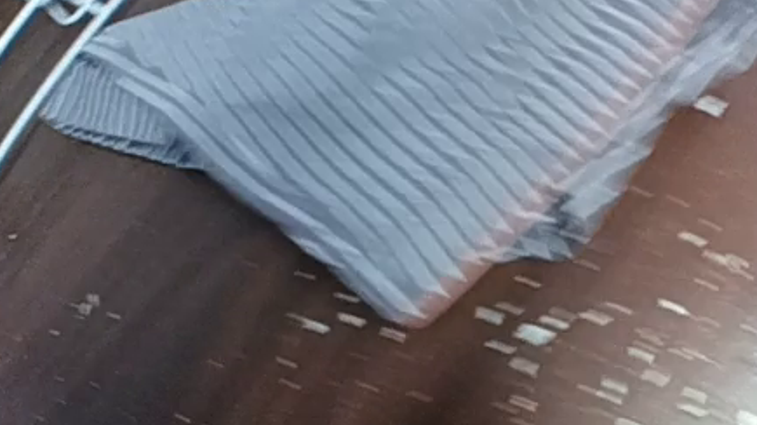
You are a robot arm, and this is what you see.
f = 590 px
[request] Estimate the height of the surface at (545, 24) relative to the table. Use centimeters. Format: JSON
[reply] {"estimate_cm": 1.7}
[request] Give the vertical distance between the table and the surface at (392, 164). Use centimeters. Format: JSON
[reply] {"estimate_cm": 2.8}
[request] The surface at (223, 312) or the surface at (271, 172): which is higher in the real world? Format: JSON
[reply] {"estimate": "surface at (271, 172)"}
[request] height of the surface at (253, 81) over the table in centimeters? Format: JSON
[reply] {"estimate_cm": 2.4}
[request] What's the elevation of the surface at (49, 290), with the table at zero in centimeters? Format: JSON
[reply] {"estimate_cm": 0.0}
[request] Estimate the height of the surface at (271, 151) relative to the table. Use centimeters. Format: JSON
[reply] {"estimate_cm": 3.0}
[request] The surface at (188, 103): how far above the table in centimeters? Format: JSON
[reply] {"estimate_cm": 2.5}
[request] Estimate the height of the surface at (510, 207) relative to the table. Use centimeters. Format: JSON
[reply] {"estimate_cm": 1.8}
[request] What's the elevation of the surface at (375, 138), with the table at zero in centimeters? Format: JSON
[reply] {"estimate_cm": 2.9}
